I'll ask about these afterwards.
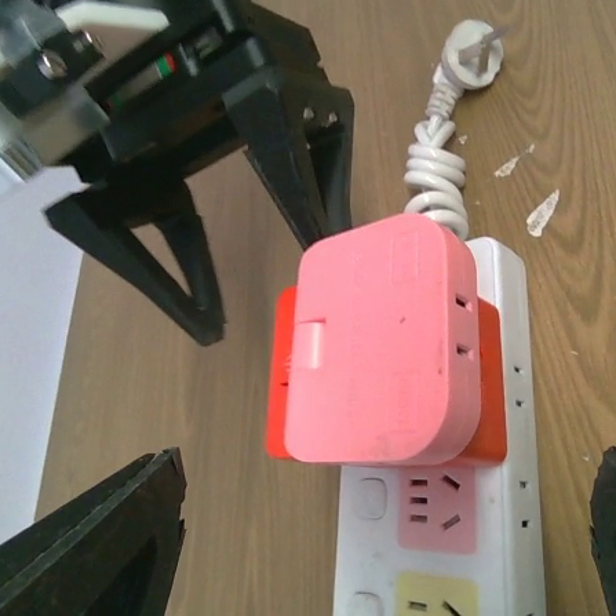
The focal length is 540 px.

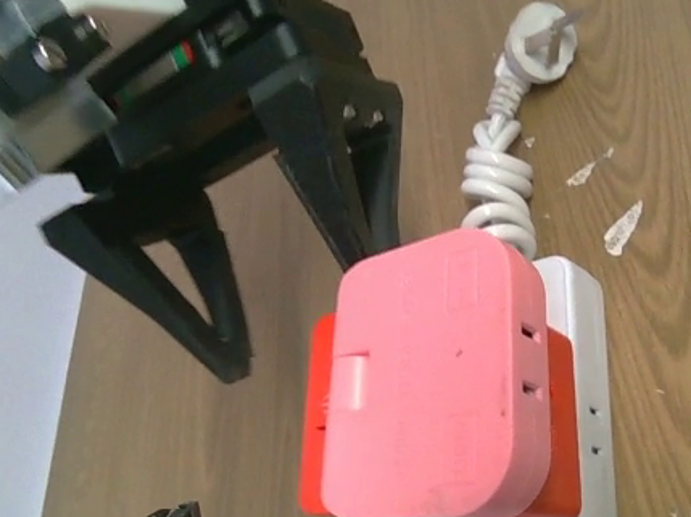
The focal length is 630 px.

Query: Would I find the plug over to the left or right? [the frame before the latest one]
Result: Right.
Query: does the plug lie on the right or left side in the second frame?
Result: Right.
